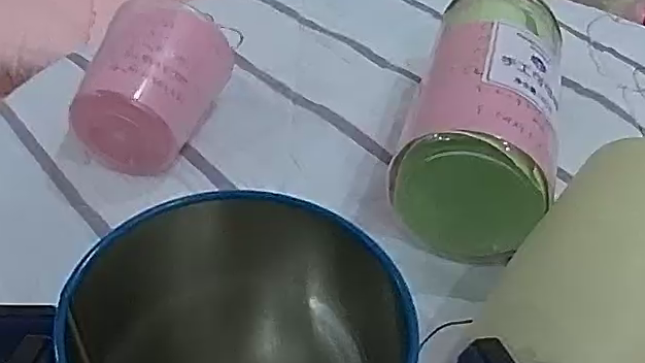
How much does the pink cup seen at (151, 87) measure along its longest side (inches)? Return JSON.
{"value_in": 3.4}
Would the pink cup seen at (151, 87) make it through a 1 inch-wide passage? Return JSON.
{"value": false}
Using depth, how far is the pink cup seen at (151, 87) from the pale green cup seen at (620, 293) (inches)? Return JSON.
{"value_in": 8.1}
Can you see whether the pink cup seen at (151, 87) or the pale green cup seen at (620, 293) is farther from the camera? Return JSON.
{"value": "pink cup"}
